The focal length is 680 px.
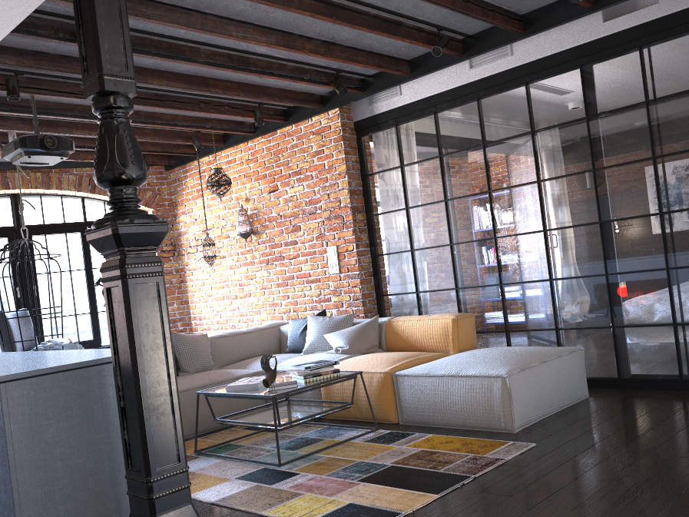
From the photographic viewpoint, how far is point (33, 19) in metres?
3.94

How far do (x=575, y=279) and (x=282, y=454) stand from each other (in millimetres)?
2497

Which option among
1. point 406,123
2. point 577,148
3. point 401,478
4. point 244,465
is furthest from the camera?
point 406,123

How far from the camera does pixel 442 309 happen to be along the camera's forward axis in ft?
19.2

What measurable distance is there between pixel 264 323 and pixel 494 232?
2841 mm

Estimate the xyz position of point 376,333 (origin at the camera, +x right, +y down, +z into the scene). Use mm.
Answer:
(263, 608, 5539)

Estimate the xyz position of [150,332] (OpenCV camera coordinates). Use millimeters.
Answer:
(-612, 233, 2148)

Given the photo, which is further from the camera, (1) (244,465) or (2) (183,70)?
(2) (183,70)

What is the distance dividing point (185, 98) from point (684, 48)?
151 inches

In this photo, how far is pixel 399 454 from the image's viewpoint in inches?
148

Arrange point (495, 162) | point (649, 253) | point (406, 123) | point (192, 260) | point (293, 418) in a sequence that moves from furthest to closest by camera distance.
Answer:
point (192, 260) > point (406, 123) > point (495, 162) > point (649, 253) > point (293, 418)

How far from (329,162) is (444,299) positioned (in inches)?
66.9

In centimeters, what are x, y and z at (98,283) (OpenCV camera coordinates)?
(-250, 26, 693)

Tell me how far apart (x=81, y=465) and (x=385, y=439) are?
2.21 m

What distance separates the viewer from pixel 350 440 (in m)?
4.15

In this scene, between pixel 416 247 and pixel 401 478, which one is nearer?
pixel 401 478

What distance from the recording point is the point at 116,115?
218 cm

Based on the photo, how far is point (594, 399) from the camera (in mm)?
4583

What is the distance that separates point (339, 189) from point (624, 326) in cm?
278

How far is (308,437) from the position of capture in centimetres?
443

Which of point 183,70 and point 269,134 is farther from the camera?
point 269,134

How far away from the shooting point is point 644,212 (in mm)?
4640

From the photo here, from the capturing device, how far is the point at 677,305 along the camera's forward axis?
453 centimetres
